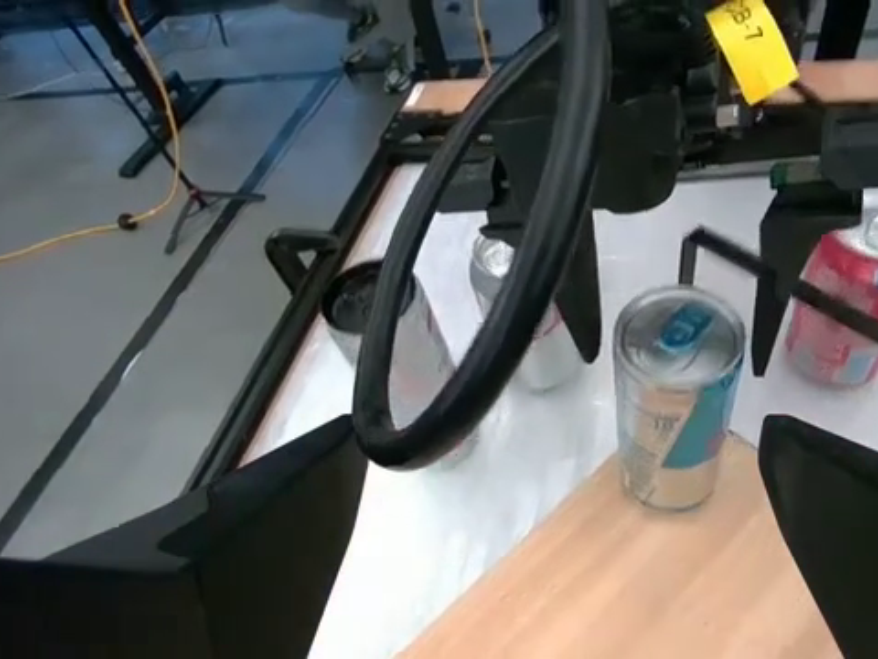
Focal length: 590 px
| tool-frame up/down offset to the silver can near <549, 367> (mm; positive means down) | 110 |
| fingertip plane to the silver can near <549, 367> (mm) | 294 |
